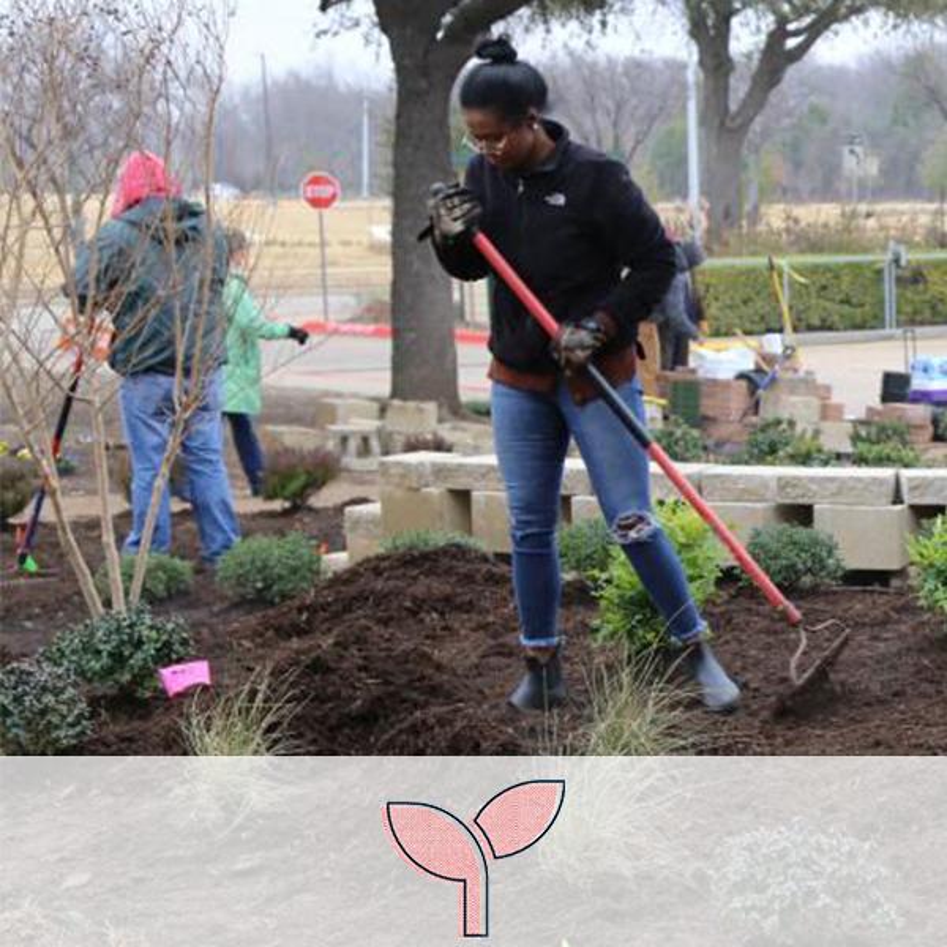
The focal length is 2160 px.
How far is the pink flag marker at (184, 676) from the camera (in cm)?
641.8
